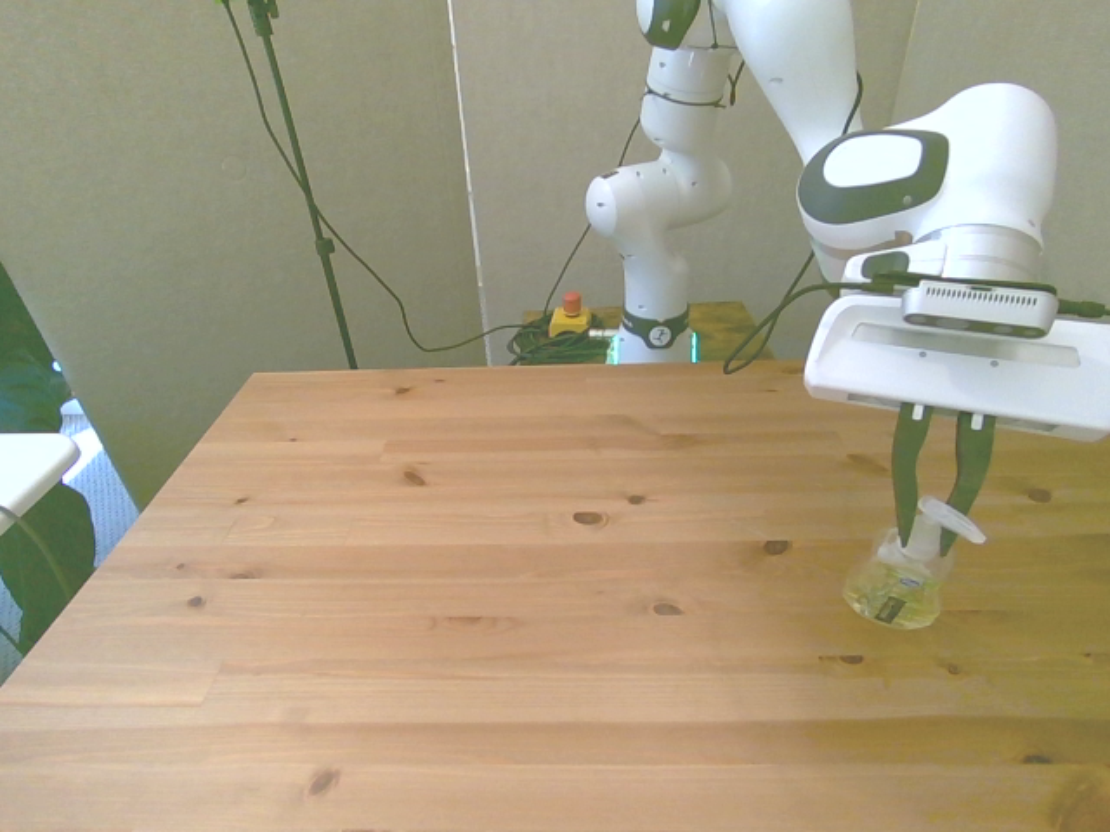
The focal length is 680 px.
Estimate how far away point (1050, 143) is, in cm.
47.5
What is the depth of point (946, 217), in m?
0.488
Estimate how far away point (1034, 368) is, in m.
0.456
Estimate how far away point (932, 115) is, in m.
0.519
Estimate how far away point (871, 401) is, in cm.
51.4
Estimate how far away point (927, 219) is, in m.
0.499
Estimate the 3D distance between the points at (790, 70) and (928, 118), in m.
0.167
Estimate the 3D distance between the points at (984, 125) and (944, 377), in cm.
18.5
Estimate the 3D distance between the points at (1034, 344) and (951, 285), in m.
0.067
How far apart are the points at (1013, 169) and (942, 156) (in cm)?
4.5
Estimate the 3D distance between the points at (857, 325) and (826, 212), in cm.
9.4
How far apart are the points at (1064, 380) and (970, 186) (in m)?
0.149
